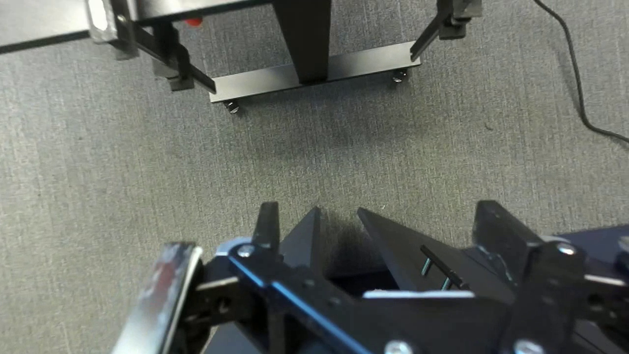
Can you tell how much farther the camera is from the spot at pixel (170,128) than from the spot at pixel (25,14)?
87.6 centimeters.

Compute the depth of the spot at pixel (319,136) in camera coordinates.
114.3 centimeters.

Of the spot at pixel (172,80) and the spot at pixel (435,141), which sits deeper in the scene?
The spot at pixel (435,141).

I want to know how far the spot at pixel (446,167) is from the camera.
113.4 centimeters.

